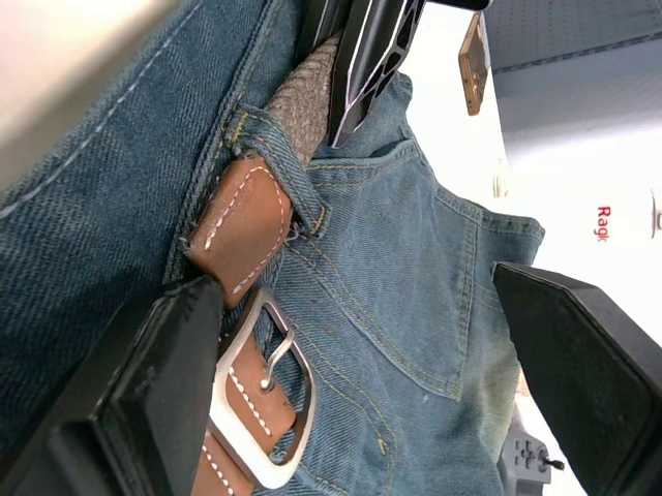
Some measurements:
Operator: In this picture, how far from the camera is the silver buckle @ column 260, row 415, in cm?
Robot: Approx. 10.6 centimetres
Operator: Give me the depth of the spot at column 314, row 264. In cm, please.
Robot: Approx. 14.8 centimetres
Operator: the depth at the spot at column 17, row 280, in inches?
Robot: Approx. 2.8 inches
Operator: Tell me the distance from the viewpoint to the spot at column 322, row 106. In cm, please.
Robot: Approx. 13.1 centimetres
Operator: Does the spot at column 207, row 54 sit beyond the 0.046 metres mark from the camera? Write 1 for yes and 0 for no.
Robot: 1
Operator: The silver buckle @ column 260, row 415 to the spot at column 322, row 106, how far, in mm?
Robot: Approx. 95 millimetres
